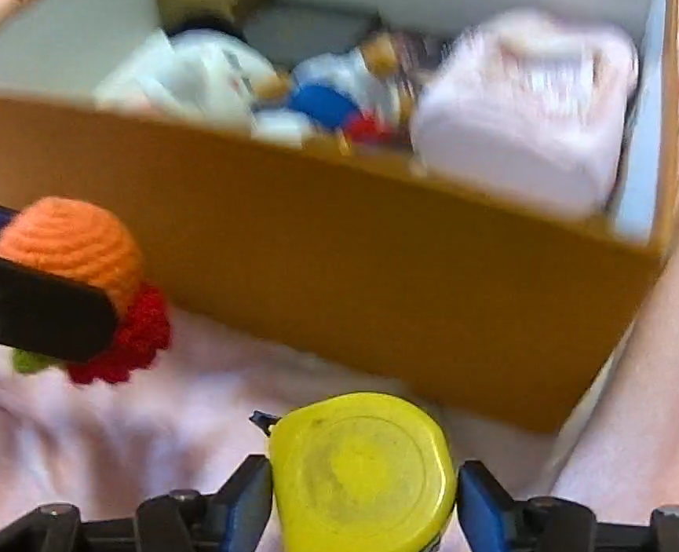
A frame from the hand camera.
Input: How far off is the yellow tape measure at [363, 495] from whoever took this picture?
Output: About 12.1 cm from the camera.
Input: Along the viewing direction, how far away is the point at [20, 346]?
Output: 11.7 cm, roughly.
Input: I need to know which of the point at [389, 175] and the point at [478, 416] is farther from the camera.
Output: That would be the point at [478, 416].
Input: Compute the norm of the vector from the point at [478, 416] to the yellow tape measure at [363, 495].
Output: I'd say 11.4 cm.
